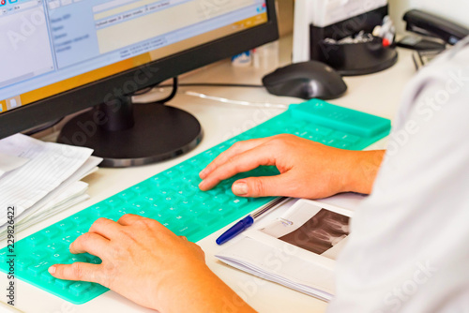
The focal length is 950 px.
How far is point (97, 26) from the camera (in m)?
1.157
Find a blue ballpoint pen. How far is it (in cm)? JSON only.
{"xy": [249, 220], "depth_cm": 106.3}
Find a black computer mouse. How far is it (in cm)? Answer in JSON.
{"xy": [306, 81], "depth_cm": 138.2}
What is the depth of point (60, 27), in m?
1.122
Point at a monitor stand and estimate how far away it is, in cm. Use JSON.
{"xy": [133, 132], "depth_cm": 125.9}
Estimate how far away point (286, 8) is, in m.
1.665
